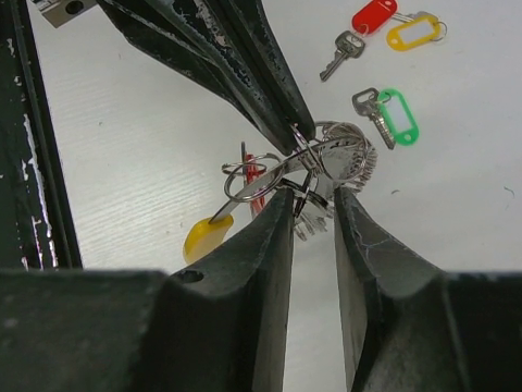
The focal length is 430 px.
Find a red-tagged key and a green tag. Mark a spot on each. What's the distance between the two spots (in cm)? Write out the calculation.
Red-tagged key: at (381, 9), depth ≈ 36.3 cm
Green tag: at (400, 121), depth ≈ 33.4 cm
Gap in the image plane ≈ 9.8 cm
Depth gap = 36.3 − 33.4 = 2.9 cm
Total distance = √(gap in the image plane² + depth gap²) = √(9.8² + 2.9²) = 10.2 cm
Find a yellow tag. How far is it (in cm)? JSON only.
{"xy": [412, 34], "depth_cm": 36.0}
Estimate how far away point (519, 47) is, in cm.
36.6
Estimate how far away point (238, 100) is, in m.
0.140
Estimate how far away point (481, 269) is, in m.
0.302
